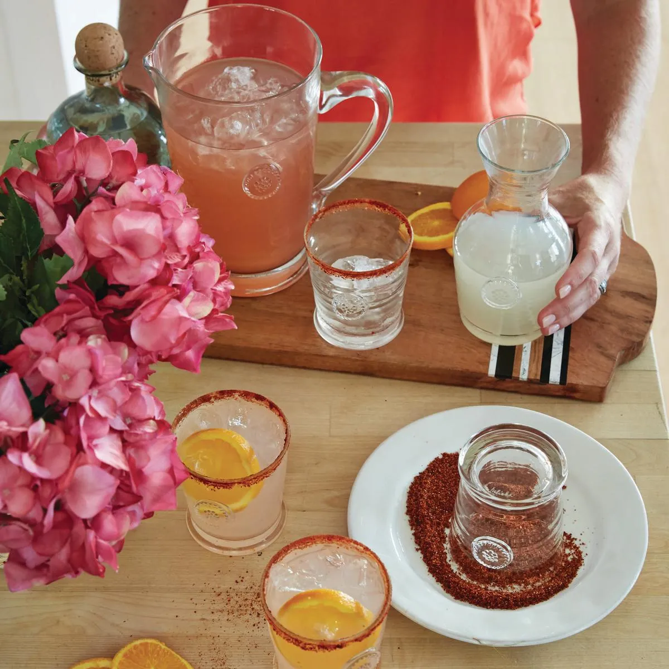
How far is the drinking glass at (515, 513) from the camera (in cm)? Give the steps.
Opposite edges: (508, 423), (508, 578)
True span: about 15.0 cm
Apparent span = 578 - 423 = 155 px
Focal length: about 870 px
Depth = focal length * true span / apparent span = 870 * 15.0 / 155 = 84.2 cm
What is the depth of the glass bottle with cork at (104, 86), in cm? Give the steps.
Opposite edges: (85, 26), (169, 166)
True span: about 20.8 cm
Apparent span = sqrt((169 - 85)^2 + (166 - 26)^2) = 163 px
Depth = focal length * true span / apparent span = 870 * 20.8 / 163 = 111.0 cm
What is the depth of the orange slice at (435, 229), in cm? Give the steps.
Opposite edges: (408, 220), (457, 220)
True span: about 6.9 cm
Apparent span = 457 - 408 = 49 px
Depth = focal length * true span / apparent span = 870 * 6.9 / 49 = 122.5 cm
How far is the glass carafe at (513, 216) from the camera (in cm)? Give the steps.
Opposite edges: (512, 116), (512, 345)
True span: about 26.9 cm
Apparent span = 345 - 116 = 229 px
Depth = focal length * true span / apparent span = 870 * 26.9 / 229 = 102.2 cm
